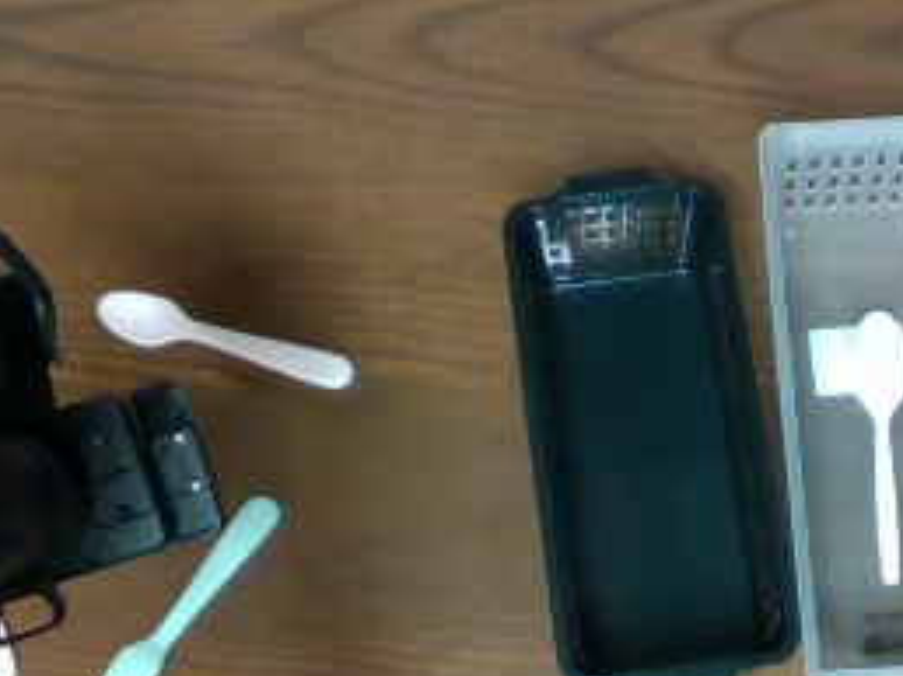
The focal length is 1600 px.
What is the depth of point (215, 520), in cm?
66.2
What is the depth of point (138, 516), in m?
0.64
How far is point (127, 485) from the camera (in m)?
0.64
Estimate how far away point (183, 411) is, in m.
0.67
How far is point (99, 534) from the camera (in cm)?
64.0
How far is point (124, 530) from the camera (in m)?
0.64
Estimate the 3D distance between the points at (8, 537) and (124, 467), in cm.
13.6
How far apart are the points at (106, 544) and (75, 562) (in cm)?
1.4
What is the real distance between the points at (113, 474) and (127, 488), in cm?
0.8
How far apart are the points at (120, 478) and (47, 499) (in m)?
0.06
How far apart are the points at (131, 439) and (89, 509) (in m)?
0.03
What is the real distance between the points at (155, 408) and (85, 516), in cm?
5.8
